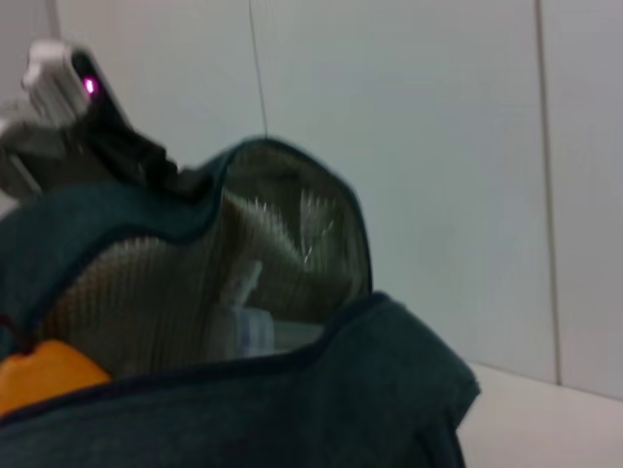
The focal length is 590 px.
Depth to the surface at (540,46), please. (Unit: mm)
Roughly 424 mm
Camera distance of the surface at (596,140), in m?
Roughly 0.409 m
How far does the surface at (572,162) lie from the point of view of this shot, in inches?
Roughly 16.7 in
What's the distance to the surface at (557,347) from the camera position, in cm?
Roughly 45.8 cm
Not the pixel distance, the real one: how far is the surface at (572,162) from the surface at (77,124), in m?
Roughly 0.338 m
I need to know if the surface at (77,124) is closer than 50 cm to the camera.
Yes
